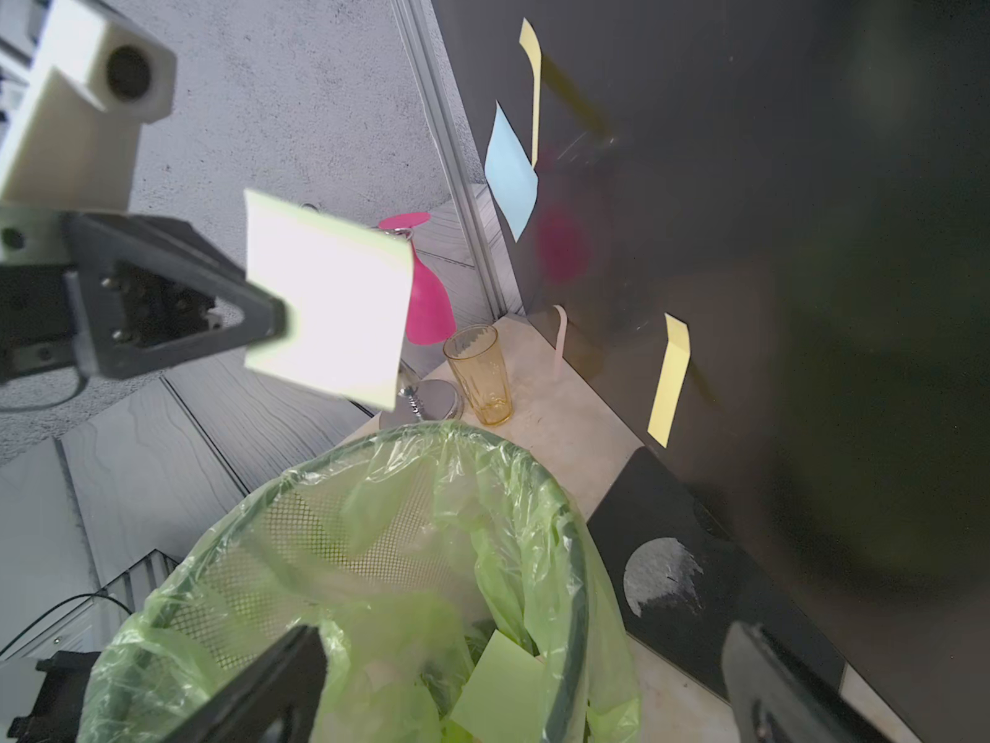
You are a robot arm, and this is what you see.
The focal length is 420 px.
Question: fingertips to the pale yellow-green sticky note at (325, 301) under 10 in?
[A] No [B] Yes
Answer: B

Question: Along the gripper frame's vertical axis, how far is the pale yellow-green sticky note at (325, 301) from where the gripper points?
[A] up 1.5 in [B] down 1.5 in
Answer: A

